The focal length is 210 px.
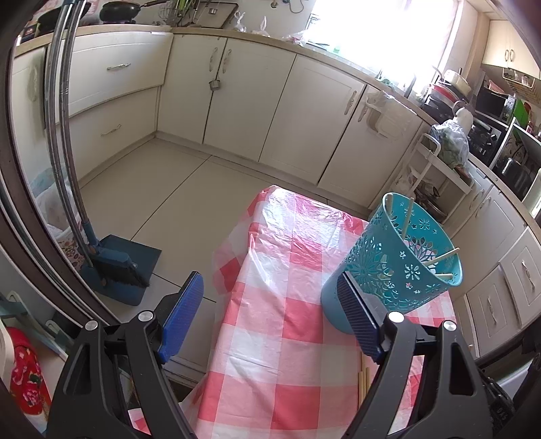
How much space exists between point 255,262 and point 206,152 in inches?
44.19

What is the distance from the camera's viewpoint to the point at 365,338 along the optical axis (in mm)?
72

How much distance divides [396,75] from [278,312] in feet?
5.72

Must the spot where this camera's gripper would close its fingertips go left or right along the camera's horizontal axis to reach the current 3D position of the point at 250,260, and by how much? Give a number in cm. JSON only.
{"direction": "left", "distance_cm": 2.5}

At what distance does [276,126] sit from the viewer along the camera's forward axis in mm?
1027

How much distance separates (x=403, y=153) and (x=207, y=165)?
1.12 meters

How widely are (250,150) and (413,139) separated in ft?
3.07

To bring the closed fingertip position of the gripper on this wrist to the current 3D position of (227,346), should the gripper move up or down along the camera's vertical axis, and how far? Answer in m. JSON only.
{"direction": "down", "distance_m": 0.097}

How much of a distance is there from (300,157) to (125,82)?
1.02 metres

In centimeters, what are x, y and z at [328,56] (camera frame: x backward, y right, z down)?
(-73.2, 28.3, -77.1)

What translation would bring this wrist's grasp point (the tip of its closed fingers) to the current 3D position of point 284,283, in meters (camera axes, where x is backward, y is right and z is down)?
(-0.135, 0.021, 0.050)

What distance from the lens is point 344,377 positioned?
18.7cm

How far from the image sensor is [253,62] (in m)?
0.81

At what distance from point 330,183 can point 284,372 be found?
1119 millimetres

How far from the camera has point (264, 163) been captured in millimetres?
1192

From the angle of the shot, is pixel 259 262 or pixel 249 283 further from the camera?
pixel 259 262

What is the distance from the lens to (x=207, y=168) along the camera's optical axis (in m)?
1.13

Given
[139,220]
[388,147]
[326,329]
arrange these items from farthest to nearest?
[388,147] > [139,220] > [326,329]

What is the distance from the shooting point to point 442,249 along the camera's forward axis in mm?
194

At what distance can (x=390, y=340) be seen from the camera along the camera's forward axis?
0.200ft

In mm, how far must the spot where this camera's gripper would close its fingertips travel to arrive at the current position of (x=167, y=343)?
79

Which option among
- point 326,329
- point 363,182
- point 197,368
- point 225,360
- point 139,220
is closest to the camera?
point 225,360

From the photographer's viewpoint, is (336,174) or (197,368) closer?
(197,368)

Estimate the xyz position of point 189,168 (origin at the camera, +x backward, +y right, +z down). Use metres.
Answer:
(-1.082, -0.443, -0.287)

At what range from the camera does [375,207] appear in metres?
1.18

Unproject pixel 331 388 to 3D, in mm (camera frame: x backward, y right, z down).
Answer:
(-173, 73, 196)

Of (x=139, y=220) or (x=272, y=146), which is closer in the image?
(x=139, y=220)
